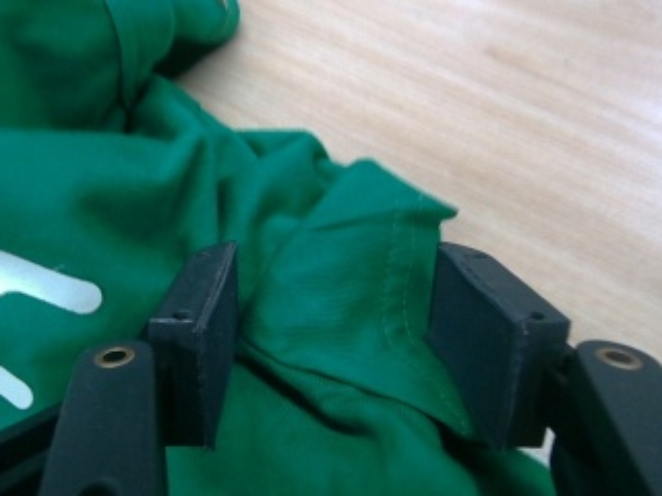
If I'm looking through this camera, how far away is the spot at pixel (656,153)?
15.3 cm
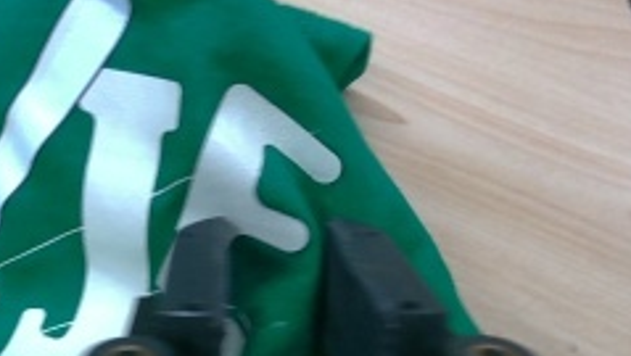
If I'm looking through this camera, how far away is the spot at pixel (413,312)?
7.4 cm
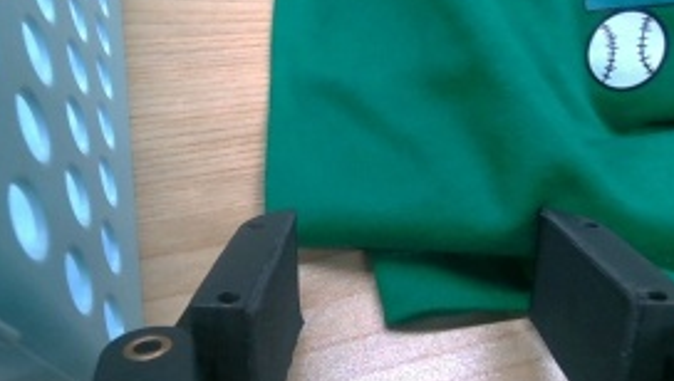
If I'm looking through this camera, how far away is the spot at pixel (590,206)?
9.4 cm
